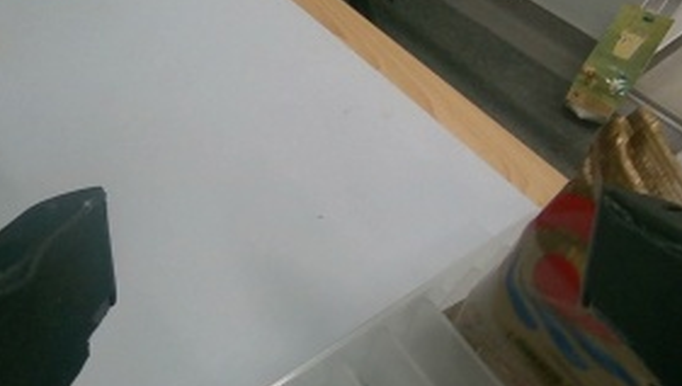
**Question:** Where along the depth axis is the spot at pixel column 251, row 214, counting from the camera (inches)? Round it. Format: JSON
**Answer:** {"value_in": 13}

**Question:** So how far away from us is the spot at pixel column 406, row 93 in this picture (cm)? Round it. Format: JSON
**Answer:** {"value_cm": 45}

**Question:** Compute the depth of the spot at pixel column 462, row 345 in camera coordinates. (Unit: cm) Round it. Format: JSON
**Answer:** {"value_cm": 23}

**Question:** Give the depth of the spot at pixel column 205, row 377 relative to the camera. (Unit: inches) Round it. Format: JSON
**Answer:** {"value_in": 10}

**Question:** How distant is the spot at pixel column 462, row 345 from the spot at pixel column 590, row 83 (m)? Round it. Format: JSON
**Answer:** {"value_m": 1.33}

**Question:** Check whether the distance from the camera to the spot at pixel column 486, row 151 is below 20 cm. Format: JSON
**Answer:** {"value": false}

